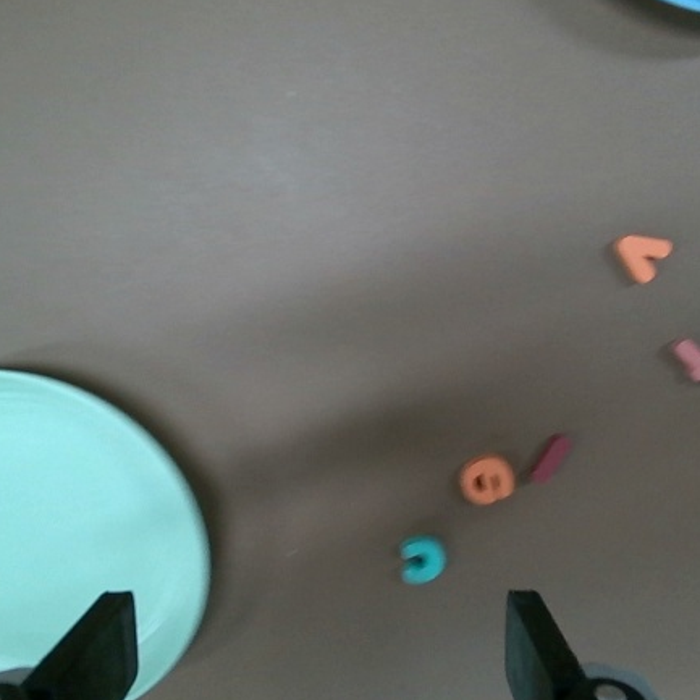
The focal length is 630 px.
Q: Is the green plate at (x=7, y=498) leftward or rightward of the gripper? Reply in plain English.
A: Aligning the TCP with the green plate at (x=7, y=498) requires a shift to the left.
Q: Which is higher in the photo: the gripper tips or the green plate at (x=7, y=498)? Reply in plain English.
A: In the photo, the green plate at (x=7, y=498) appears higher than the gripper tips.
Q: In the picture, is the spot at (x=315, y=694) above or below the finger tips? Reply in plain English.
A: The spot at (x=315, y=694) appears below the finger tips in the picture.
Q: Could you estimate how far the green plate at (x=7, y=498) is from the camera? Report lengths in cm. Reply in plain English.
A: Looking through the camera, the green plate at (x=7, y=498) is about 32.1 cm away.
